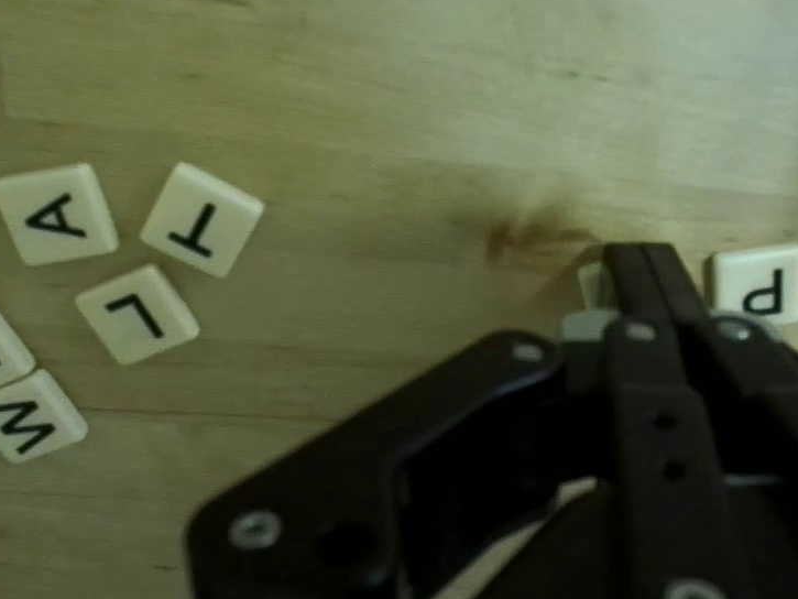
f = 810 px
Query: How far back from the lens is the pale block located at 138,315?
Result: The depth is 17 centimetres.
Query: I need the width of the pale block located at 138,315.
Result: Probably around 2 centimetres.
